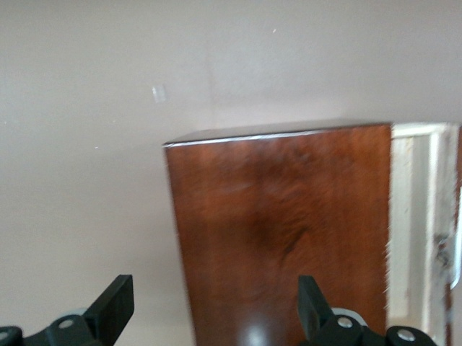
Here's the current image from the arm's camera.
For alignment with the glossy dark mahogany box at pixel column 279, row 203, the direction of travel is right.
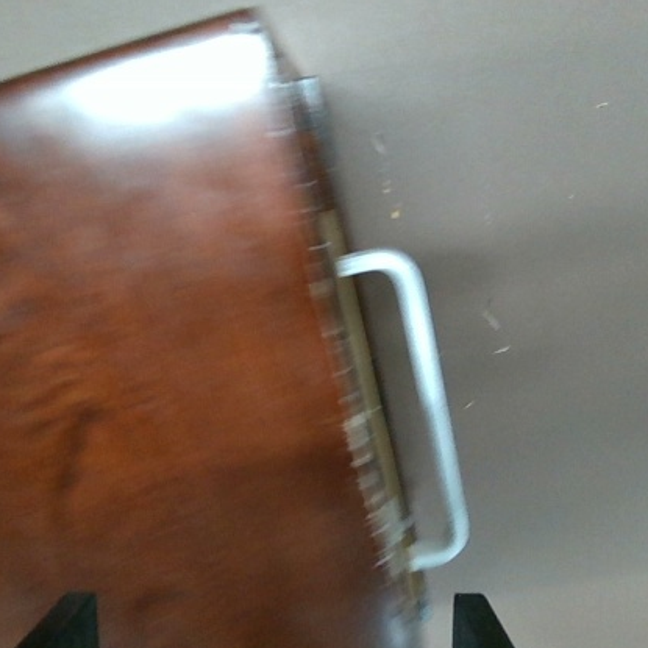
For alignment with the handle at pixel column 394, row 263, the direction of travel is right.
